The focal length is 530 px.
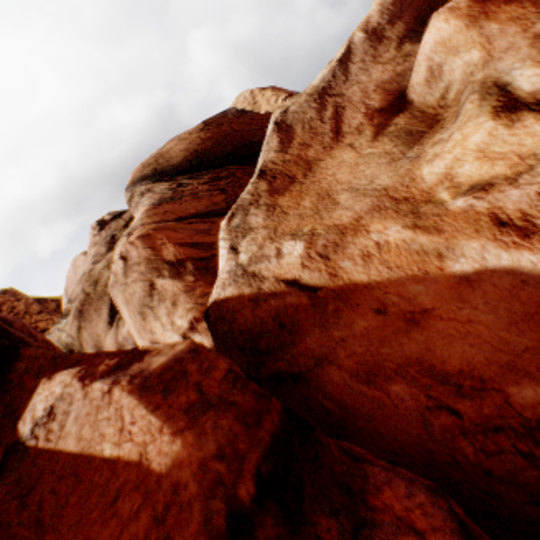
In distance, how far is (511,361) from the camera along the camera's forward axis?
516 cm

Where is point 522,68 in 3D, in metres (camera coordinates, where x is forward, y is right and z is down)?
(5.81, 3.00, -2.39)

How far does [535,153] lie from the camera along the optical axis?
5.48m

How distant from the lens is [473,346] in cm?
538

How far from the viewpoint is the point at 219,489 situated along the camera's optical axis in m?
3.30

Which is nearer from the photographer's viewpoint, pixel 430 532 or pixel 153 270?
pixel 430 532

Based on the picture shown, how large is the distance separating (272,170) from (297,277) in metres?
2.01

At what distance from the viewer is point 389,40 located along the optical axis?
711 cm

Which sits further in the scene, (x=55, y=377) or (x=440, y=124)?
(x=440, y=124)

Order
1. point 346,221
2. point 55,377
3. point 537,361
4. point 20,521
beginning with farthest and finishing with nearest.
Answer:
point 346,221
point 537,361
point 55,377
point 20,521

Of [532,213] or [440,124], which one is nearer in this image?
[532,213]

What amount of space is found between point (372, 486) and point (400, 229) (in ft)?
10.2

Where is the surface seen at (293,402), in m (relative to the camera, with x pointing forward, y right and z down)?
(6.43, 0.29, 1.46)

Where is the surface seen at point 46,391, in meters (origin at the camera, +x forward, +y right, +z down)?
(4.50, -1.77, 0.91)

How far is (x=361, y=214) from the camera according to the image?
6.54 m

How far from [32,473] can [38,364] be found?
136 centimetres

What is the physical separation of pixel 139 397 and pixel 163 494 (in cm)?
76

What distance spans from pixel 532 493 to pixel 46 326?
128ft

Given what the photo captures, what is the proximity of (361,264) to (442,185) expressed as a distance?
4.44 ft

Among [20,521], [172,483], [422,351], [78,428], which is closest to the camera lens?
[172,483]

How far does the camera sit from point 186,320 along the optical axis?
979 centimetres

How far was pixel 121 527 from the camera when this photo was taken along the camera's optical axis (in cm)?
325

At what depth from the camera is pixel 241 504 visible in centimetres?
330
